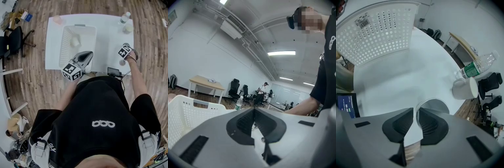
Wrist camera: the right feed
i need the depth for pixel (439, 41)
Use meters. Roughly 1.79 m from the viewpoint.
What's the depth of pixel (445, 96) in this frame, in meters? Depth: 0.20 m.
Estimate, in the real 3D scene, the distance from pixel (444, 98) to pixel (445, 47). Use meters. Approximately 2.37 m.
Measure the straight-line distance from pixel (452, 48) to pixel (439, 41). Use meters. Just about 0.71 m.
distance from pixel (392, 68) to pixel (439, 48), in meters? Around 0.33 m, point to point.
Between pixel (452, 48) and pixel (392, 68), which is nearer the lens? It looks like pixel (392, 68) is nearer.
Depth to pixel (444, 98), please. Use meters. 0.20 m from the camera.
